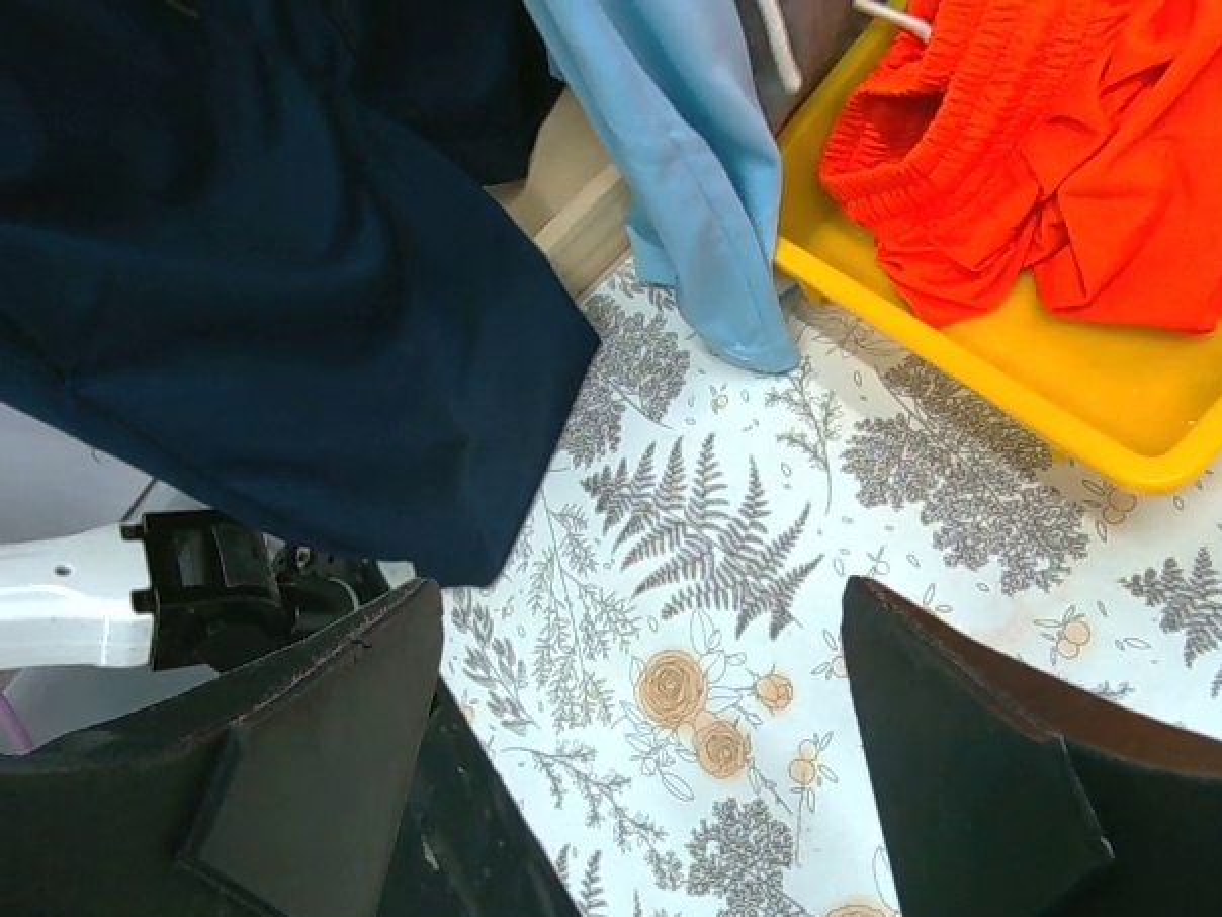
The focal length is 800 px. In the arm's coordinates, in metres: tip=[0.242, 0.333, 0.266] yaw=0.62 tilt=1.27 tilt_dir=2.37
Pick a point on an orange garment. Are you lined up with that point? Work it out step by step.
Orange garment: pixel (1099, 146)
Going straight down, the gripper lands at: (925, 707)
Error right in the picture ≈ 0.107 m
Error up in the picture ≈ 0.207 m
Picture right, in the arm's axes = (cos(yaw), sin(yaw)) = (cos(0.62), sin(0.62)) = (0.814, 0.581)
Picture up, in the arm's axes = (-sin(yaw), cos(yaw)) = (-0.581, 0.814)
Move = error right · picture right + error up · picture up = 0.107 · (0.814, 0.581) + 0.207 · (-0.581, 0.814) = (-0.033, 0.231) m
Goal = tip + move = (0.242, 0.333) + (-0.033, 0.231) = (0.209, 0.564) m
Length of the move = √((-0.033)² + 0.231²) = 0.233 m
Lined up (within 0.02 m)? 0.233 ≥ 0.02, so no
